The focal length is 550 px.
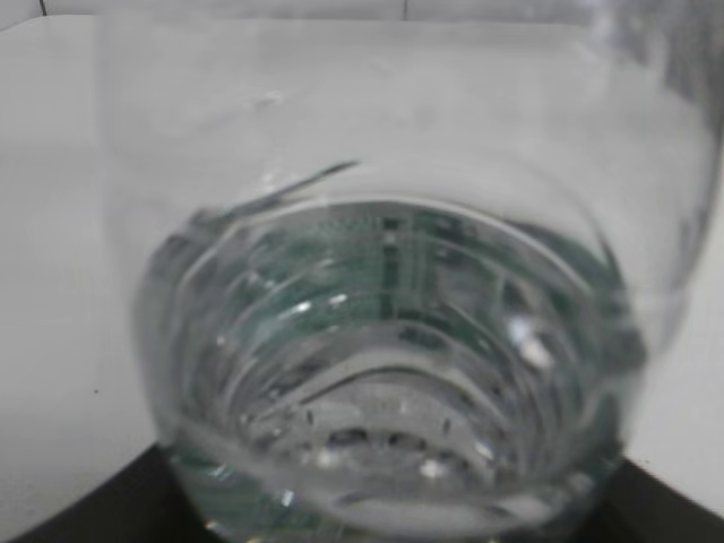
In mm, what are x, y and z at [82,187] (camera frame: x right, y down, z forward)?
(-142, -33, 284)

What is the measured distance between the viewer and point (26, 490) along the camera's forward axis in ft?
0.491

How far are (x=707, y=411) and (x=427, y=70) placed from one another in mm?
322

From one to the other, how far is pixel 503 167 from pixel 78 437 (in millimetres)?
255

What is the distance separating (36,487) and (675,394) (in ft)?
0.629

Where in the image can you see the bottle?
(386, 341)

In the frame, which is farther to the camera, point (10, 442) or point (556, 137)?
point (556, 137)

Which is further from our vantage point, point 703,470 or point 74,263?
point 74,263

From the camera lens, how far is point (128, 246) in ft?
0.825

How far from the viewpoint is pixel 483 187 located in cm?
31.1

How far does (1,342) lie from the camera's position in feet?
0.638

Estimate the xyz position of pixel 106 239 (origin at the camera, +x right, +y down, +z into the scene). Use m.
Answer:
(-0.115, -0.006, 0.252)

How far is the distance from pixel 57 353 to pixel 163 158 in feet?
0.513

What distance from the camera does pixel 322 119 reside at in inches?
14.45

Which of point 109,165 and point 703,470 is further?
point 109,165

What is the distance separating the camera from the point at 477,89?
0.403 metres

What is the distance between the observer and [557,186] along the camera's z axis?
0.315 m

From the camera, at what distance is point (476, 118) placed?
0.372 metres
